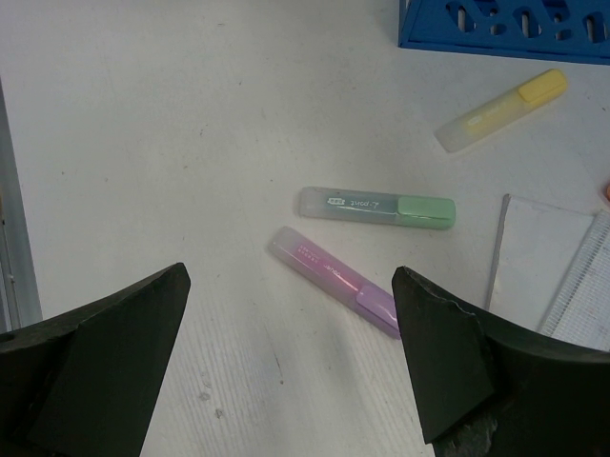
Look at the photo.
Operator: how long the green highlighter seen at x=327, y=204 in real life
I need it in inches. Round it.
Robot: Roughly 5 inches.
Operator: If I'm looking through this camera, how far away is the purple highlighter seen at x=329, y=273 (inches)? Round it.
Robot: Roughly 11 inches.
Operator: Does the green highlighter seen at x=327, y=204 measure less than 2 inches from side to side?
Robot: Yes.
